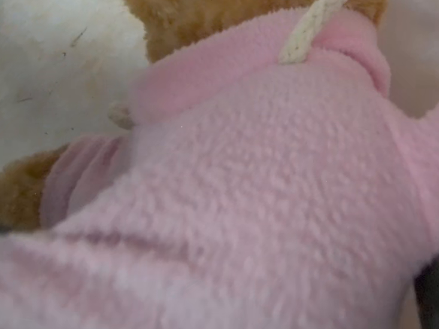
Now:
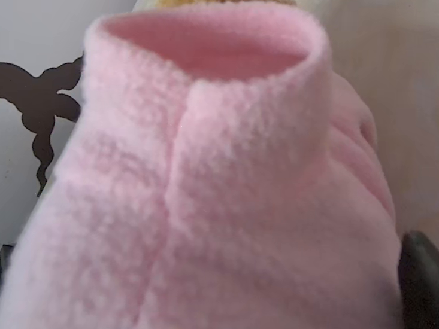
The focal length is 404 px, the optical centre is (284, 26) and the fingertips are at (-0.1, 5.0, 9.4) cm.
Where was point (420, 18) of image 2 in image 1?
[388, 35]
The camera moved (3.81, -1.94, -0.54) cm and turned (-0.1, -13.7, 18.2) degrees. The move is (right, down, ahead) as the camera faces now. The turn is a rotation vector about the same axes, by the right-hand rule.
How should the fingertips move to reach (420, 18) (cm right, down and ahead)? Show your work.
Match in image 1: (388, 35)
Lens distortion: small
With the camera's turn undone = (388, 35) rotated by (0.1, 13.7, -18.2) degrees = (495, -17)
Shift in x = 495 - 420 = 75 px
Pixels from centre = 495 - 284 = 211 px
Depth = (focal length * move right - pixels from centre * move ahead) / shift = (404 * 3.81 - 211 * (-0.54)) / 75 = (1539.24 - (-113.94)) / 75 = 1653.18 / 75 = 22.0 cm
Right of the camera = (x - centre x) * depth / focal length = (420 - 284) * 22.0 / 404 = 7.4 cm
Down from the camera = (y - centre y) * depth / focal length = (18 - 26) * 22.0 / 404 = -0.4 cm
From the fingertips = (right, down, depth) - fingertips = (7.4, -0.4, 22.0) - (-0.1, 5.0, 9.4) = (7.5, -5.4, 12.6) cm
Between the fingers? no
